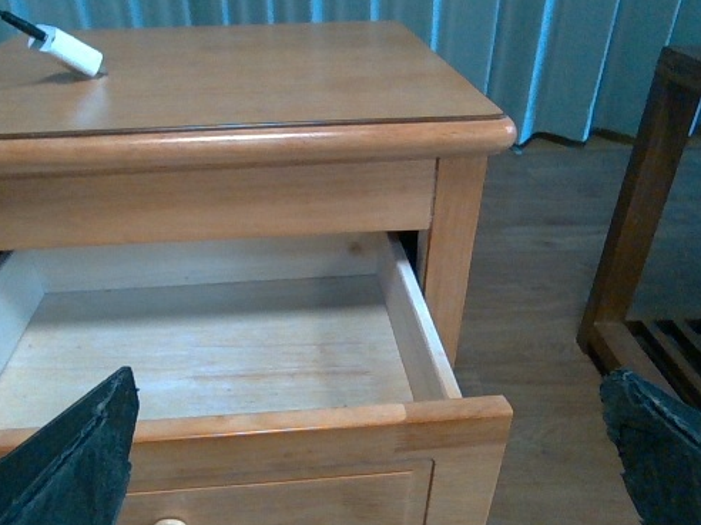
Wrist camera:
For the dark table @ (656, 191) versus the charger @ (69, 49), the deeper object is the dark table.
For pixel (641, 157) versus pixel (194, 444), the deeper object is pixel (641, 157).
For pixel (533, 161) versus pixel (126, 160), the deeper object is pixel (533, 161).
For pixel (505, 350) versus pixel (97, 202), the deeper object is pixel (505, 350).
The camera sees pixel (403, 350) at a depth of 46.0 centimetres.
The actual distance between pixel (641, 157) and pixel (194, 444) is close to 71.1 centimetres.
